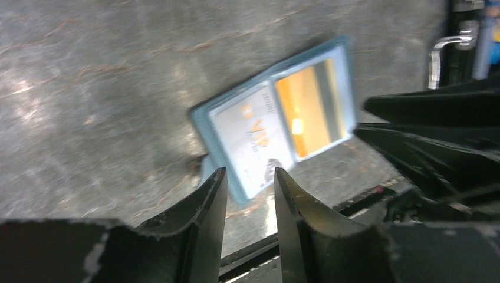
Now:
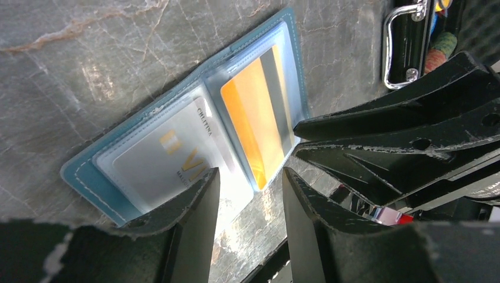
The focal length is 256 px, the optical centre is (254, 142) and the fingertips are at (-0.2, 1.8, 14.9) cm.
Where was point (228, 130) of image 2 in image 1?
[282, 111]
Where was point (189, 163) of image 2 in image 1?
[255, 127]
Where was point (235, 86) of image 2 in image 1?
[288, 83]
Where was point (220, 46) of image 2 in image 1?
[284, 57]
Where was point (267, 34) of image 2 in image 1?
[322, 51]
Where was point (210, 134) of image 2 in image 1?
[270, 111]
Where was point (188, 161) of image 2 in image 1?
[255, 126]
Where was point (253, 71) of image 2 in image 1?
[304, 75]
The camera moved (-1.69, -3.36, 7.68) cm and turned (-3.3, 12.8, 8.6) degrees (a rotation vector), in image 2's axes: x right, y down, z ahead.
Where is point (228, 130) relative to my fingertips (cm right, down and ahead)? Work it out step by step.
Match in image 1: (282, 111)
Lens distortion: small
Without the rotation = (282, 111) rotated by (3.3, -12.8, -8.6) degrees = (219, 96)
Disparity in y = 96 − 130 = -34 px
Pixels from centre = 96 − 142 = -46 px
Depth = (focal length × move down − pixels from centre × move ahead) / disparity = (256 × (-3.36) − (-46) × 7.68) / (-34) = (-860.16 − (-353.28)) / (-34) = -506.88 / (-34) = 14.9 cm
Right of the camera = (x − centre x) × depth / focal length = (228 − 254) × 14.9 / 256 = -1.5 cm
Down from the camera = (y − centre y) × depth / focal length = (130 − 142) × 14.9 / 256 = -0.7 cm
Offset = (right, down, depth) − fingertips = (-1.5, -0.7, 14.9) − (-0.2, 1.8, 14.9) = (-1.3, -2.5, 0.0) cm
Would closing now pinch that exact spot? no
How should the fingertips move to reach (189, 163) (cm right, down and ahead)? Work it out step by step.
Match in image 1: (255, 127)
Lens distortion: small
Without the rotation = (255, 127) rotated by (3.3, -12.8, -8.6) degrees = (193, 116)
Disparity in y = 116 − 163 = -47 px
Pixels from centre = 116 − 142 = -26 px
Depth = (focal length × move down − pixels from centre × move ahead) / disparity = (256 × (-3.36) − (-26) × 7.68) / (-47) = (-860.16 − (-199.68)) / (-47) = -660.48 / (-47) = 14.1 cm
Right of the camera = (x − centre x) × depth / focal length = (189 − 254) × 14.1 / 256 = -3.6 cm
Down from the camera = (y − centre y) × depth / focal length = (163 − 142) × 14.1 / 256 = 1.2 cm
Offset = (right, down, depth) − fingertips = (-3.6, 1.2, 14.1) − (-0.2, 1.8, 14.9) = (-3.4, -0.6, -0.8) cm
Would closing now pinch that exact spot? maybe
